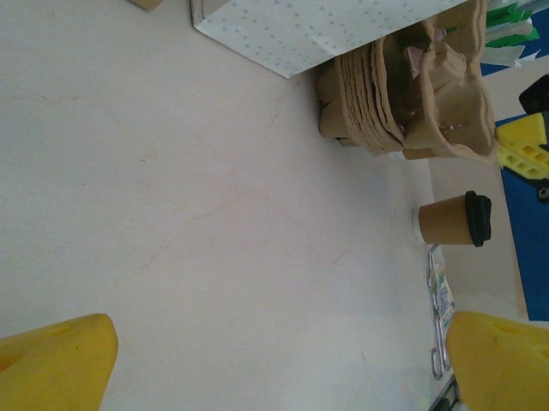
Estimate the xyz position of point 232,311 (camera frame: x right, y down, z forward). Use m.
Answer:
(-0.027, 0.068, 0.216)

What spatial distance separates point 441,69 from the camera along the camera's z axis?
0.28 meters

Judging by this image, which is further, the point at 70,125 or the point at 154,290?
the point at 154,290

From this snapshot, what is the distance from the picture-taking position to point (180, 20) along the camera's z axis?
0.724ft

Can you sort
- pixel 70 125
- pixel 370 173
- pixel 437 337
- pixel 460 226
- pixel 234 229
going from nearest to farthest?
pixel 70 125
pixel 234 229
pixel 370 173
pixel 460 226
pixel 437 337

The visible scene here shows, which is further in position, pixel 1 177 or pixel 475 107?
pixel 475 107

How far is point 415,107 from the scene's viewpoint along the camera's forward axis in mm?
296

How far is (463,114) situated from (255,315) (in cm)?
27.4

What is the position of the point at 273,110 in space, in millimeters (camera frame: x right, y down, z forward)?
(-2, -81, 290)

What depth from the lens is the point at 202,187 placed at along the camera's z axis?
21.3 cm

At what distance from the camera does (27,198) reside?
13.7 cm

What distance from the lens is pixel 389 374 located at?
39.1 cm

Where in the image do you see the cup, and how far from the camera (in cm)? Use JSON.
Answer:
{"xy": [446, 221], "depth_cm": 52.8}

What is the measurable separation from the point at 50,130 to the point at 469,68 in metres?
0.34

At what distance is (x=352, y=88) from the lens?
0.30 meters

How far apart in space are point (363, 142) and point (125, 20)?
215 mm

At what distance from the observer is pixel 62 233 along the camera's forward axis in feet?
0.48

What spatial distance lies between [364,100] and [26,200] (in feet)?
0.83
